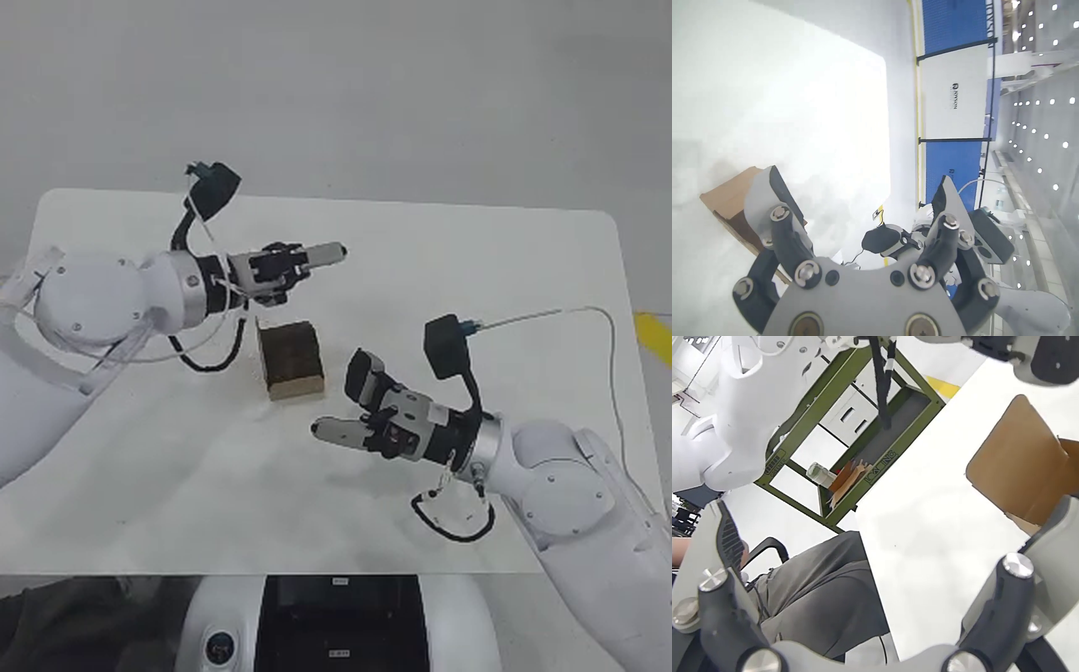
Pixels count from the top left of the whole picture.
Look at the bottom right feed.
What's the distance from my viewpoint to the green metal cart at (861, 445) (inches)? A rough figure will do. 48
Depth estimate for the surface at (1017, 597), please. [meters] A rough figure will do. 0.07
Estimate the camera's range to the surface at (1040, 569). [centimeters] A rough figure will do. 8
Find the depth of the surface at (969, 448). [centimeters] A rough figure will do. 47
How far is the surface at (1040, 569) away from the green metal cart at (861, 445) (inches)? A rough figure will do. 47
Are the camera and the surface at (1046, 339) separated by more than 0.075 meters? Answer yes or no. yes
